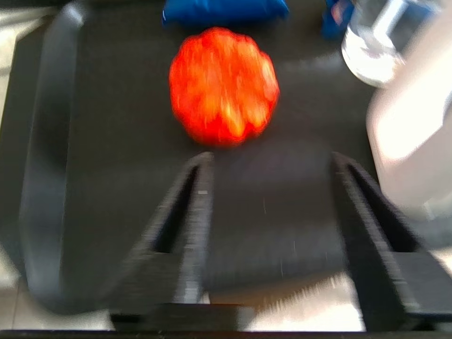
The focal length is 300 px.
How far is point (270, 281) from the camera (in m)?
0.214
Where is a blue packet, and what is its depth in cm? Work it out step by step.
Location: (333, 19)
Edges: (322, 18), (350, 20)
Size in the image = sqrt((350 - 322)^2 + (20 - 18)^2) = 28 px
Actual size: about 2.7 cm
Distance = focal length * actual size / size in the image = 300 * 2.7 / 28 = 28.9 cm
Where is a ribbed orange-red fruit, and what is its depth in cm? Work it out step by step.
Location: (224, 91)
Edges: (171, 101), (274, 72)
Size in the image = sqrt((274 - 171)^2 + (101 - 72)^2) = 107 px
Actual size: about 7.9 cm
Distance = focal length * actual size / size in the image = 300 * 7.9 / 107 = 22.1 cm
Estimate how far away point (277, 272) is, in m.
0.217
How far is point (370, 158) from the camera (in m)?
0.252
